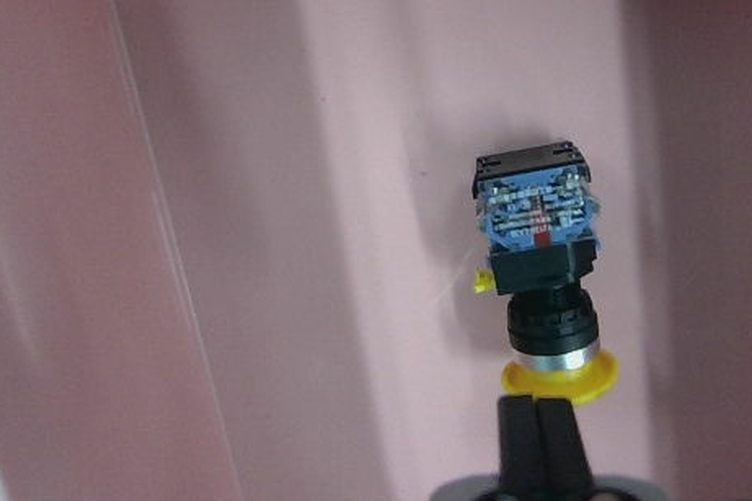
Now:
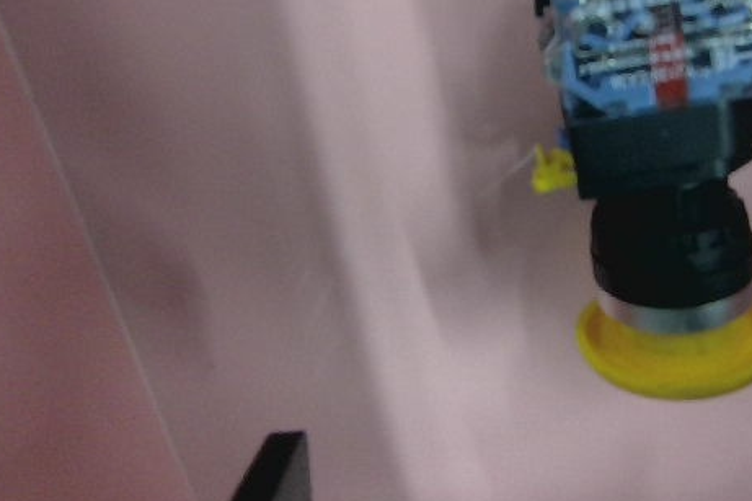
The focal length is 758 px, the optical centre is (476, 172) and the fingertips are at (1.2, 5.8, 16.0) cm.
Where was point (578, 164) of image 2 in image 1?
[496, 276]
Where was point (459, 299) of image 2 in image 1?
[430, 353]
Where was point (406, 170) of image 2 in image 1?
[399, 277]
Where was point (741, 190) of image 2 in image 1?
[588, 288]
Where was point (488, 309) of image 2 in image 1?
[448, 358]
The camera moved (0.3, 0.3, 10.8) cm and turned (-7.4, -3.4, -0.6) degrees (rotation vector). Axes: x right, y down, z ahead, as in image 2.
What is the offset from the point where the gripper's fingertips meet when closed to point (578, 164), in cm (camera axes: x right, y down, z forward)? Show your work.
Match in image 1: (496, 276)
Lens distortion: small
With the camera's turn undone = (496, 276) rotated by (7.4, 3.4, 0.6) degrees = (540, 178)
Disparity in x = 540 - 578 = -38 px
Pixels from centre = 540 - 476 = 64 px
Depth = (focal length * move right - pixels from centre * move ahead) / disparity = (758 * 0.3 - 64 * 10.8) / (-38) = (227.4 - 691.2) / (-38) = -463.8 / (-38) = 12.2 cm
Right of the camera = (x - centre x) * depth / focal length = (578 - 476) * 12.2 / 758 = 1.6 cm
Down from the camera = (y - centre y) * depth / focal length = (164 - 172) * 12.2 / 758 = -0.1 cm
From the fingertips = (right, down, depth) - fingertips = (1.6, -0.1, 12.2) - (1.2, 5.8, 16.0) = (0.4, -5.9, -3.8) cm
If I closed now, would that point be between the fingertips? no
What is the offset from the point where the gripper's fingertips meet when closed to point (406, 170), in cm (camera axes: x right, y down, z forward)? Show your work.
Match in image 1: (399, 277)
Lens distortion: small
With the camera's turn undone = (399, 277) rotated by (7.4, 3.4, 0.6) degrees = (444, 178)
Disparity in x = 444 - 406 = 38 px
Pixels from centre = 444 - 476 = -32 px
Depth = (focal length * move right - pixels from centre * move ahead) / disparity = (758 * 0.3 - (-32) * 10.8) / 38 = (227.4 - (-345.6)) / 38 = 573 / 38 = 15.1 cm
Right of the camera = (x - centre x) * depth / focal length = (406 - 476) * 15.1 / 758 = -1.4 cm
Down from the camera = (y - centre y) * depth / focal length = (170 - 172) * 15.1 / 758 = 0.0 cm
From the fingertips = (right, down, depth) - fingertips = (-1.4, 0.0, 15.1) - (1.2, 5.8, 16.0) = (-2.6, -5.8, -0.9) cm
If I closed now, would that point be between the fingertips? no
